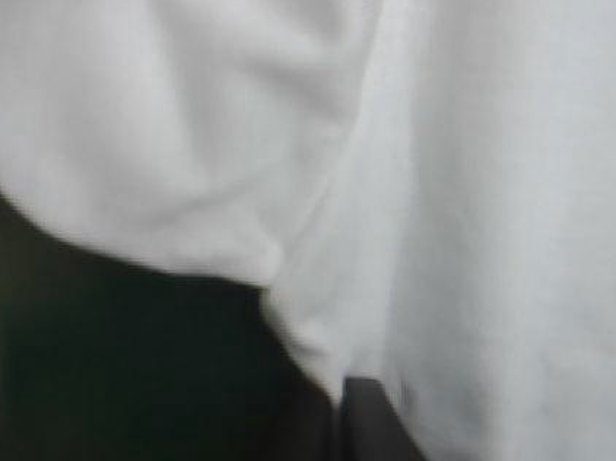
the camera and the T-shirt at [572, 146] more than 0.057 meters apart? Yes.
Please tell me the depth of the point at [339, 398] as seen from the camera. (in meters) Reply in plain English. In camera coordinates, the point at [339, 398] has a depth of 0.107 meters.
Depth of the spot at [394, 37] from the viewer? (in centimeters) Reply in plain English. The camera sees the spot at [394, 37] at a depth of 11.6 centimeters.
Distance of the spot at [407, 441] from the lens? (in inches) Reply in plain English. The spot at [407, 441] is at a depth of 3.7 inches.
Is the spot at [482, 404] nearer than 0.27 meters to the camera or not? Yes.
